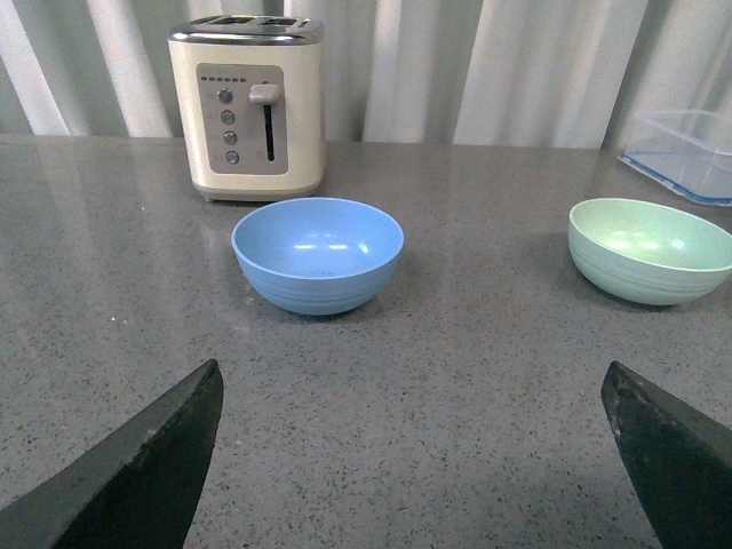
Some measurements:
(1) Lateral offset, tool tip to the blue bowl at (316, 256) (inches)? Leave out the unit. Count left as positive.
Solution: +2.1
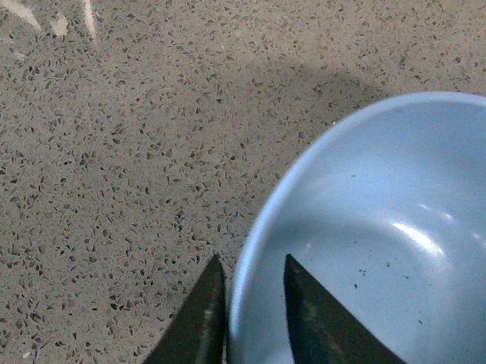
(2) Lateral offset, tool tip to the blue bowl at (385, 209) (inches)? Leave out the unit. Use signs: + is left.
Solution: -2.2
